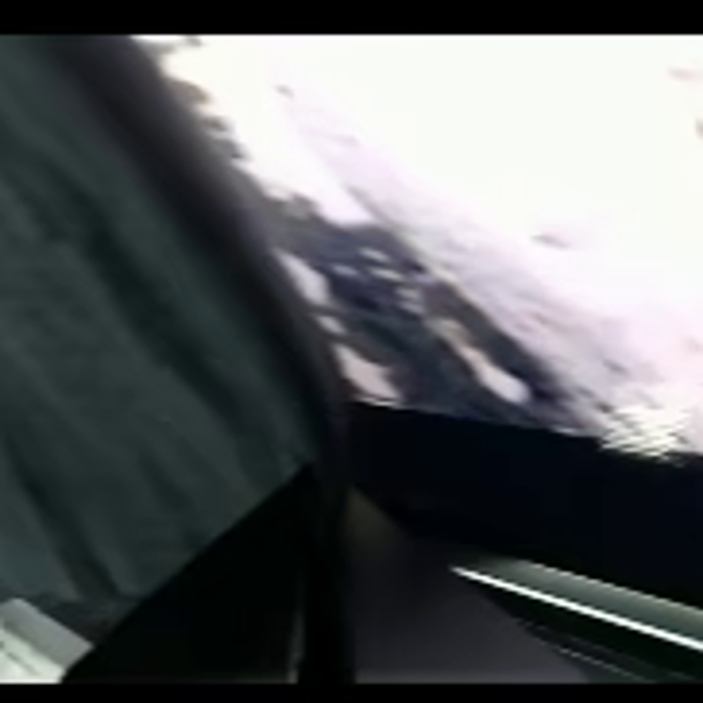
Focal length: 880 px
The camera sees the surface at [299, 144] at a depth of 13.1 centimeters.
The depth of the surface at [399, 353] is 15.1 centimeters.
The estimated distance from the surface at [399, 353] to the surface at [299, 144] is 4.0 centimeters.
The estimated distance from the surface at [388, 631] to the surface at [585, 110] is 6.5 centimeters.
